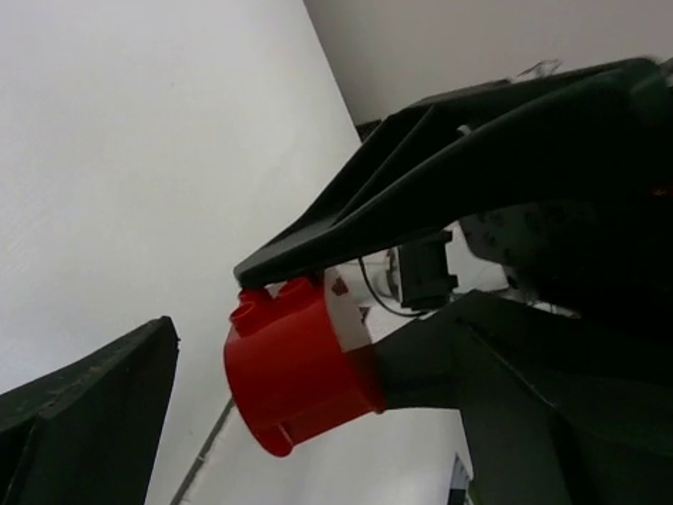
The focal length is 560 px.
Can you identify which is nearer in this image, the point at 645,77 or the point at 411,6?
the point at 645,77

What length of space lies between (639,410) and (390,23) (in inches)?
30.44

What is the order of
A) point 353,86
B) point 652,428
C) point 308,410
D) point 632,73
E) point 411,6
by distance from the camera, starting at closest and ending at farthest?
point 652,428, point 632,73, point 308,410, point 411,6, point 353,86

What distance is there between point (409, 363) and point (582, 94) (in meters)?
0.095

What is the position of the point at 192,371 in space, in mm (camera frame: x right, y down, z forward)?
(-116, 96, 446)

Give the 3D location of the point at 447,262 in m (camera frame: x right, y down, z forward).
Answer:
(0.112, 0.010, 0.567)

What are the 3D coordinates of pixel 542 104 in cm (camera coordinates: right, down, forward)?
(4.1, -3.0, 11.2)

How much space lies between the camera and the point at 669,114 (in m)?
0.102

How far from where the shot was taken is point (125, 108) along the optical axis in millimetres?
428

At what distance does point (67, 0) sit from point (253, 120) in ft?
0.709

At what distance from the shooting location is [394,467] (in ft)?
2.421

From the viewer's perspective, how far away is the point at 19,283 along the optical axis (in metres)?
0.332

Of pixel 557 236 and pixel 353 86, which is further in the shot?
pixel 353 86

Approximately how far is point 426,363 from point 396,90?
725mm

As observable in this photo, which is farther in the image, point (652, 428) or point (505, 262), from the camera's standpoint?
point (505, 262)

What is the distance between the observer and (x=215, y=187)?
0.507 m

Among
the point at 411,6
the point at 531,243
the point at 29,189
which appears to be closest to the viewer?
the point at 531,243

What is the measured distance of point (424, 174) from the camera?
0.135 m

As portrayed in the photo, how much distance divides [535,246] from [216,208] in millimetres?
380

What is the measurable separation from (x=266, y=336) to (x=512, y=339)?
69mm

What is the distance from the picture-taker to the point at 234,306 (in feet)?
1.653

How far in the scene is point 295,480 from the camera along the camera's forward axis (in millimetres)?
537

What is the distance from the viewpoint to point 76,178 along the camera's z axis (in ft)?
1.240
